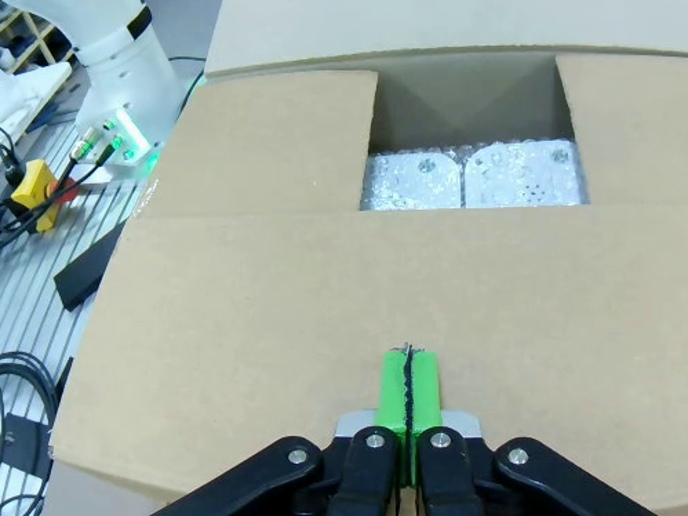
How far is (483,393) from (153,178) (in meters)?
0.207

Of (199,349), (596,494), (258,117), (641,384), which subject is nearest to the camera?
(596,494)

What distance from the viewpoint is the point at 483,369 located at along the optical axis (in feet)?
0.493

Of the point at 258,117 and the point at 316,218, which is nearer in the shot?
the point at 316,218

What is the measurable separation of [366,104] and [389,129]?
64 millimetres

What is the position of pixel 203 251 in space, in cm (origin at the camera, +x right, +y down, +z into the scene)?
(-5.9, -0.2, 20.4)

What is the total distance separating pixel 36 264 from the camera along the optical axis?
0.621 meters

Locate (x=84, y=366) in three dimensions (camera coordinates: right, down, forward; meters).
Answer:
(-0.107, 0.045, 0.183)

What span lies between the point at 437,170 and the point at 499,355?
134 mm

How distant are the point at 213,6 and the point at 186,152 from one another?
9.438 feet

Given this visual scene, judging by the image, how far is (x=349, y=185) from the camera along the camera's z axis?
229mm

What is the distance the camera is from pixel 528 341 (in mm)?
152

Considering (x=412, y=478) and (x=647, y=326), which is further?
(x=647, y=326)

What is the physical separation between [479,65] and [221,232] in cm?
18.5

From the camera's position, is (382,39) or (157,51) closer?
(382,39)

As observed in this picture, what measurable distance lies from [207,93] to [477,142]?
18.3 cm

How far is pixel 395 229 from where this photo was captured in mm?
193

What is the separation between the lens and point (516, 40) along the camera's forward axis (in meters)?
0.262

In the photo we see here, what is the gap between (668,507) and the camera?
112 mm

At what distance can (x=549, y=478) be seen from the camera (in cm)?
8.6

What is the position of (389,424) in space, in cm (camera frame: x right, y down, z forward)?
(1.0, 4.0, 11.4)

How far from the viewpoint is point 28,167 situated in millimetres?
627

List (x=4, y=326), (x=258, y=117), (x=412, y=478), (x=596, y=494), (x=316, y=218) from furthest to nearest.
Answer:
(x=4, y=326) → (x=258, y=117) → (x=316, y=218) → (x=412, y=478) → (x=596, y=494)
